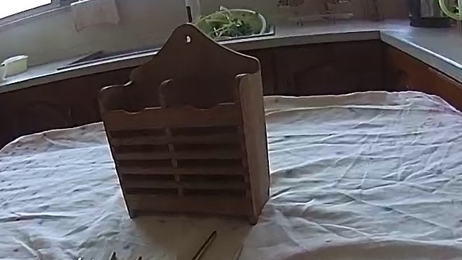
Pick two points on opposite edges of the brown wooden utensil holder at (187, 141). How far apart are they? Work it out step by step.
Physical span ≈ 19.0 cm
Opposite edges: (174, 29), (192, 215)
Span in the image = √((192 - 174)² + (215 - 29)²) = 187 px
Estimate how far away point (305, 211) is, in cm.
41.1
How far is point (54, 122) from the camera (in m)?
1.529
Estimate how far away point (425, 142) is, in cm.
52.5
